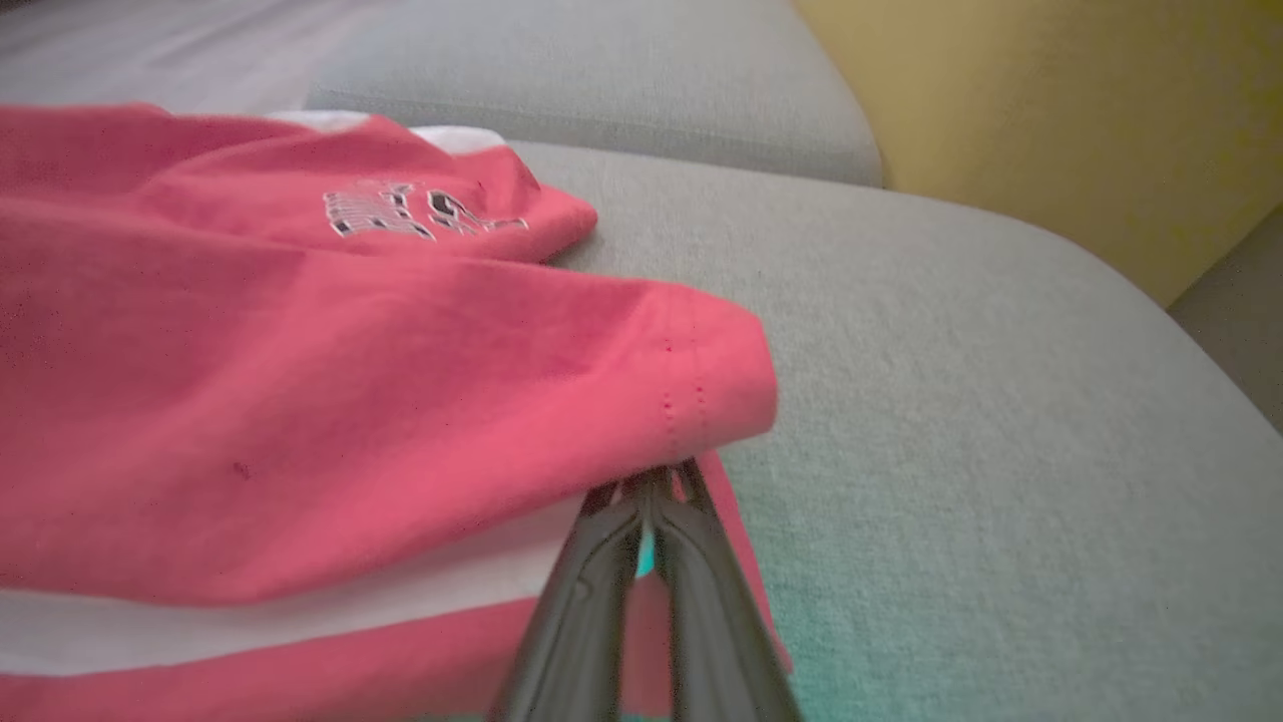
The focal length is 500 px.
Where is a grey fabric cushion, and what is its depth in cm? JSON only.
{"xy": [675, 78], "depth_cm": 43.8}
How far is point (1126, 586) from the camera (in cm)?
14.9
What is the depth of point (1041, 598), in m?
0.143
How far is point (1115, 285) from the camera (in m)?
0.288
